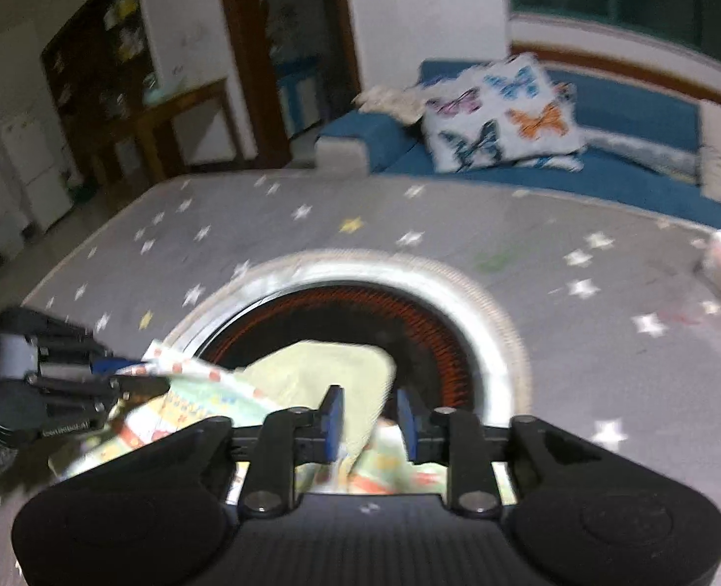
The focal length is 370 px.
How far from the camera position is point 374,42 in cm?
160.4

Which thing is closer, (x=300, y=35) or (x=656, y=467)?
(x=656, y=467)

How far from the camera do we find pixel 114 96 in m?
3.077

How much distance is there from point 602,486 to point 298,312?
0.960 ft

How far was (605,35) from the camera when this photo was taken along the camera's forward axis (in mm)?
1372

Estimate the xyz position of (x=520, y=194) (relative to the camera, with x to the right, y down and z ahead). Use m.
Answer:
(0.205, -0.128, 0.427)

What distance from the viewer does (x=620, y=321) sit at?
0.252 metres

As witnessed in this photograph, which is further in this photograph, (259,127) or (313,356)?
(259,127)

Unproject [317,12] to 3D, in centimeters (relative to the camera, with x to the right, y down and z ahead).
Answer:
(-47.9, -301.6, 306.4)

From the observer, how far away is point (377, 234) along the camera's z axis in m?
0.395

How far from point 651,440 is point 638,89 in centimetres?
172.0

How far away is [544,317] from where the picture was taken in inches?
10.69

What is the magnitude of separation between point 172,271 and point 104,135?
2165mm

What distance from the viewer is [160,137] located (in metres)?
2.366

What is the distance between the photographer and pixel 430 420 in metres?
0.101

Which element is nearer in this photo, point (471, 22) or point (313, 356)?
point (313, 356)

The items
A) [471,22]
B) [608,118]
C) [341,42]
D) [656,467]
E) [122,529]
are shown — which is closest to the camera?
[122,529]

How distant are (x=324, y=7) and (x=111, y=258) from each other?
3.912m

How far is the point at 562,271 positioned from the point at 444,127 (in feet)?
3.760

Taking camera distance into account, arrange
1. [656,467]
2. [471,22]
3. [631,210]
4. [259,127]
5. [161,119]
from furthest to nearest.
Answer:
1. [259,127]
2. [161,119]
3. [471,22]
4. [631,210]
5. [656,467]

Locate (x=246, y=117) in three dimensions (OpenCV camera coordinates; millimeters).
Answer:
(-773, -1191, 2204)

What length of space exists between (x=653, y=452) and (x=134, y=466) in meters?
0.269

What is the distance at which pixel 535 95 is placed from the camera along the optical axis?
1.177m
